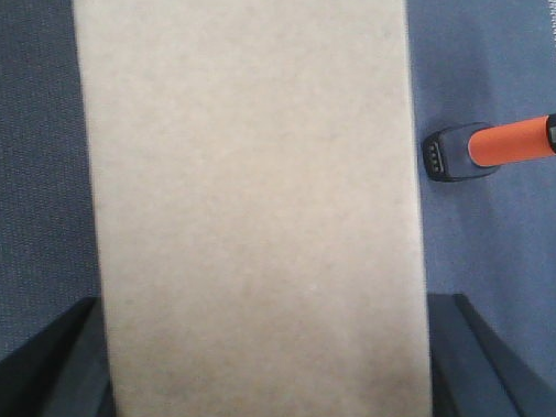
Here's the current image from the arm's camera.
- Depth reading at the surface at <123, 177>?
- 7 centimetres
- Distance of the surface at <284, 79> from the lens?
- 7 centimetres
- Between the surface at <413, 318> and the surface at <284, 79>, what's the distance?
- 4 centimetres
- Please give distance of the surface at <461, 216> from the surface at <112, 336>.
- 45 centimetres
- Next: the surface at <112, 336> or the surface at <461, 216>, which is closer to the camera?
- the surface at <112, 336>
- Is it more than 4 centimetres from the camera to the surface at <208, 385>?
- yes
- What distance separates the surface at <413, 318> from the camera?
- 8 centimetres
